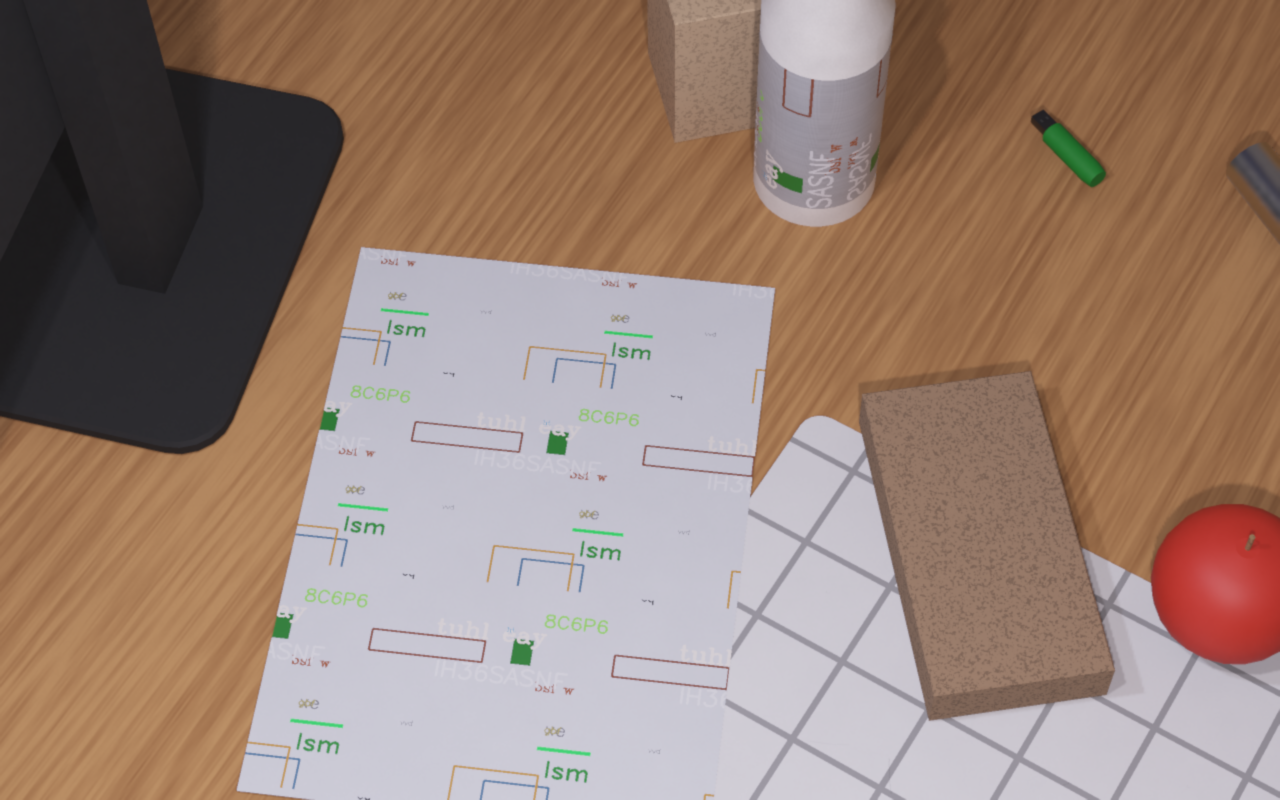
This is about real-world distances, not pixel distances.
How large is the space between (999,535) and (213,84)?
48.0cm

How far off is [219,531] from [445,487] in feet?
0.355

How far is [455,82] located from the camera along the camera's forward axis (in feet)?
4.290

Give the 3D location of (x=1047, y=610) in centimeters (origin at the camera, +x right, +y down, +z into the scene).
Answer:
(18.2, 9.4, 110.6)

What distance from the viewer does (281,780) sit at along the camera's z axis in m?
1.096

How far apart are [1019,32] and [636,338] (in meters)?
0.283

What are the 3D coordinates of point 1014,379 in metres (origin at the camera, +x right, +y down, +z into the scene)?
(0.178, -0.010, 1.171)

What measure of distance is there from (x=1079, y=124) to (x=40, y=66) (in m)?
0.533

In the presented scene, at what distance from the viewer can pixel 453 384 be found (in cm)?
120.5

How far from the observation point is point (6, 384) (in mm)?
1198

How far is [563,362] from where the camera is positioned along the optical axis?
1.211m

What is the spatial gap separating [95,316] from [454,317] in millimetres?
177

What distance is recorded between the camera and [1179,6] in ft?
4.363

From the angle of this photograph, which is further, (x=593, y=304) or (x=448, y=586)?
(x=593, y=304)

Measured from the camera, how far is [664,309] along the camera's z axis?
1.227 metres

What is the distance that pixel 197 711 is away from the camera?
1.116m

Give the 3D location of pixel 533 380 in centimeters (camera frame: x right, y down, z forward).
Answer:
(-5.2, -1.0, 120.6)

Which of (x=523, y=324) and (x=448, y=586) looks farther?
(x=523, y=324)

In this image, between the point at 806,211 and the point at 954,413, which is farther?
the point at 806,211

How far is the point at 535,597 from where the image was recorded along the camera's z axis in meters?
1.143

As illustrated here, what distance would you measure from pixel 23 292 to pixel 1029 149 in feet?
1.695
